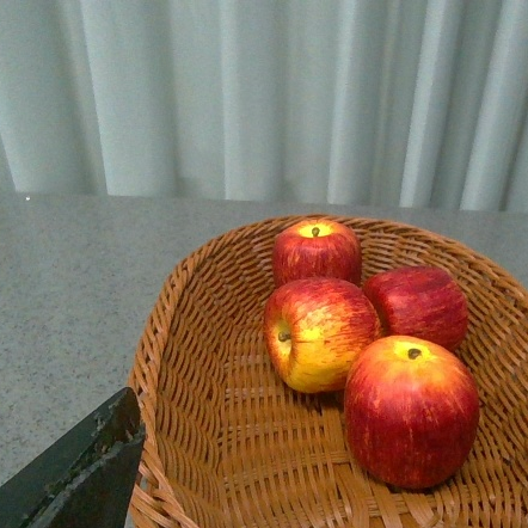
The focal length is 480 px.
Operator: How far in the gripper's pointing direction does the apple basket located at (216, 443) lie beyond the fingertips (millimetres)? Use a full sentence.
Robot: The apple basket located at (216, 443) lies ahead of the gripper tips, along the gripper axis, by 107mm.
Operator: Tell me the sideways distance I'd have to cover to line up with the apple basket located at (216, 443). In millimetres, please. Use a full sentence.
Robot: To line the gripper up with the apple basket located at (216, 443), it needs to move 48mm left.
Operator: Would the jaws have to travel up or down in the wrist-cam image to be aimed directly at the apple basket located at (216, 443)? Use a full sentence.
Robot: In the gripper's camera frame, the direction toward the apple basket located at (216, 443) is down.
